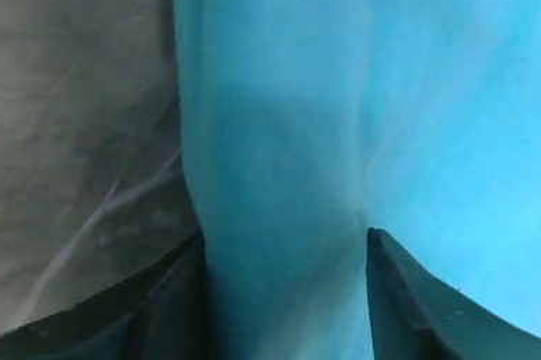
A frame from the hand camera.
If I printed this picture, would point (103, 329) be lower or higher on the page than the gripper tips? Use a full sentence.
Point (103, 329) is lower in the picture.
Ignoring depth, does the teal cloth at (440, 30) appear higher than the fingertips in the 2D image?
Yes.
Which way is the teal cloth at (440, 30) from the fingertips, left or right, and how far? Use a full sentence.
For the fingers to line up with the teal cloth at (440, 30), the hand should shift 39 mm to the right.
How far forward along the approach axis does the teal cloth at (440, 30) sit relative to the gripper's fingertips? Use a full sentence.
Along where the gripper points, the separation between its tips and the teal cloth at (440, 30) is 43 mm.
